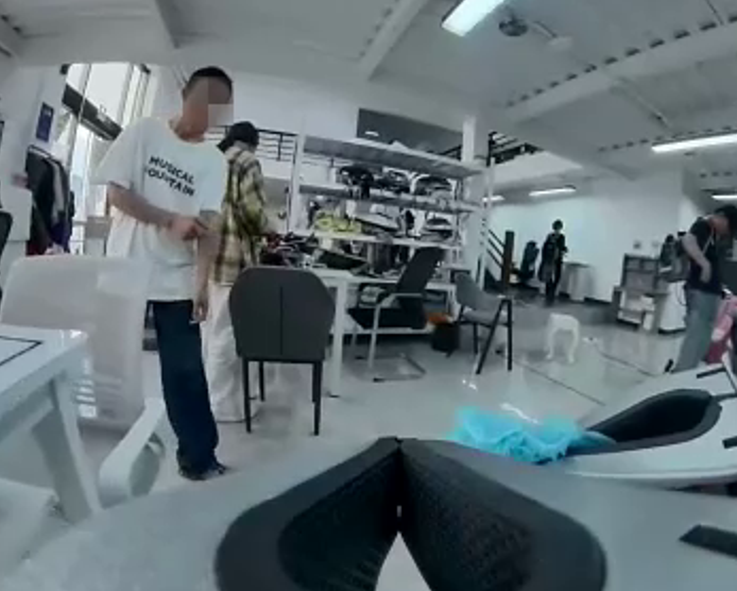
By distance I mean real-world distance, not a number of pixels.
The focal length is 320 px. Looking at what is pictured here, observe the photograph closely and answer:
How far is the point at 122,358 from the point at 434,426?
146.9 centimetres

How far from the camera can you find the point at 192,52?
2450mm

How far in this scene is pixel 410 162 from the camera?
305.4 cm

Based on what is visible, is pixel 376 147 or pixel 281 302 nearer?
pixel 281 302

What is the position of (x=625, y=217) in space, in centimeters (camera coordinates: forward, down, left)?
(443.2, -130.5, -436.6)

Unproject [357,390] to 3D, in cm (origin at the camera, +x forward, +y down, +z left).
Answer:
(205.5, 61.6, 7.3)

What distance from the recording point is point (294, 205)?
256.5cm

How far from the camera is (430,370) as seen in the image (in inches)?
97.58

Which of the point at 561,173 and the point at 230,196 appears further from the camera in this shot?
the point at 561,173

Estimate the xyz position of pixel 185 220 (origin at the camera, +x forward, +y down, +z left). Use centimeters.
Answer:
(99.7, -24.8, 61.7)

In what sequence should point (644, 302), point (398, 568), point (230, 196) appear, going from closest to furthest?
point (398, 568)
point (230, 196)
point (644, 302)

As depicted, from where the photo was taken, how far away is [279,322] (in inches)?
51.09

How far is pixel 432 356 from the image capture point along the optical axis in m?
2.86

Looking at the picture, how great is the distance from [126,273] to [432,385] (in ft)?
6.45

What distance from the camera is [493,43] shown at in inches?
90.55

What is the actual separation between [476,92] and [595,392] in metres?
3.42

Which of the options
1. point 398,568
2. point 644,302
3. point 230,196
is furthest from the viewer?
point 644,302

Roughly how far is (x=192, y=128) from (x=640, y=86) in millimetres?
3884

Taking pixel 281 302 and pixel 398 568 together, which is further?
pixel 281 302

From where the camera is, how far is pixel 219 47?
2522 mm

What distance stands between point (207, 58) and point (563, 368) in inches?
177.65

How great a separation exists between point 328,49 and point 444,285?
2.68 metres

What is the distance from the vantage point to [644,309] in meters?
4.25
